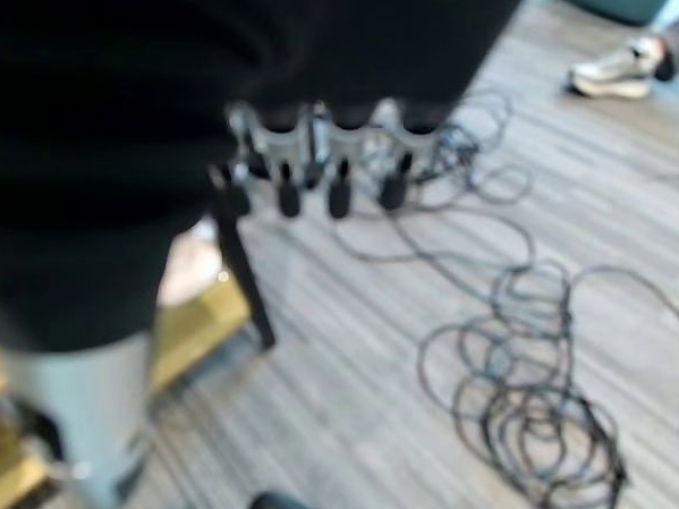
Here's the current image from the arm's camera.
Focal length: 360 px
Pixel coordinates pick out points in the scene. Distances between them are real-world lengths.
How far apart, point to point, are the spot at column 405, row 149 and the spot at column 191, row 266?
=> 29.9 cm
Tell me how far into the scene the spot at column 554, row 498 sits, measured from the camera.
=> 53.0 cm
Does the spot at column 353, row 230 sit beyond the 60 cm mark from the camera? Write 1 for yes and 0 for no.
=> 1
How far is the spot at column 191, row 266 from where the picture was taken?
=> 36.5 cm
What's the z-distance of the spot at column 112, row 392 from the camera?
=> 8.6 cm
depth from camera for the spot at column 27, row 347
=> 7.1 cm
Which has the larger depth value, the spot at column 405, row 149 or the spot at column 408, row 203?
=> the spot at column 408, row 203
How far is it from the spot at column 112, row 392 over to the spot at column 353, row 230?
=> 78.6 cm
